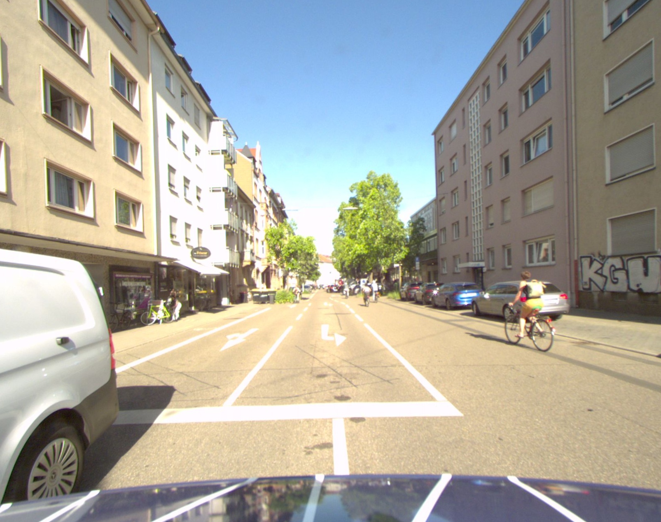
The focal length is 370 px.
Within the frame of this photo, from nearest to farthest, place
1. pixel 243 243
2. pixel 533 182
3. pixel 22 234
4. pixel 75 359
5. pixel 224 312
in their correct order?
pixel 75 359
pixel 22 234
pixel 533 182
pixel 224 312
pixel 243 243

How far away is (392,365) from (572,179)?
47.0 feet

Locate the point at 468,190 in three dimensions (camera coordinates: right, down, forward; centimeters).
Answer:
(1030, -517, 2894)

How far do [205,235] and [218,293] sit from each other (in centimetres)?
696

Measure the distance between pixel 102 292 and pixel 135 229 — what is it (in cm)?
403

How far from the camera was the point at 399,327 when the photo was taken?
1369cm

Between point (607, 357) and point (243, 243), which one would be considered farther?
point (243, 243)

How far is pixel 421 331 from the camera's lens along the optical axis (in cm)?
1243

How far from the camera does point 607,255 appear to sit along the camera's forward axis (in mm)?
14816

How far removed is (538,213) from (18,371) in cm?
2149

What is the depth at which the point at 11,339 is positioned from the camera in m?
2.28

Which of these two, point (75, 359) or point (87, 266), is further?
point (87, 266)

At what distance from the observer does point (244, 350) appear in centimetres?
969

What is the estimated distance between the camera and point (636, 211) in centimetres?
1351

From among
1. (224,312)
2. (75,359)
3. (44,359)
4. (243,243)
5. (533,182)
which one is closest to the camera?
(44,359)

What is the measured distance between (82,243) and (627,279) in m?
19.4

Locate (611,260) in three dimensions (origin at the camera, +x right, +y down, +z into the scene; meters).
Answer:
(10.63, 0.04, 14.58)

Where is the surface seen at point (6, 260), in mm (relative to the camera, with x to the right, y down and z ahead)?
(-8467, 3, 9569)

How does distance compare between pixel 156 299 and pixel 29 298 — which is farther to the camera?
pixel 156 299

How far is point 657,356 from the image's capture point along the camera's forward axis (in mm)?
7751

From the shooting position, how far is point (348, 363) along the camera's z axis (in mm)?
7615

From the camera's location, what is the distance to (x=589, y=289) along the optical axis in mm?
15717

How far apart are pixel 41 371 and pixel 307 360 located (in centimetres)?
609
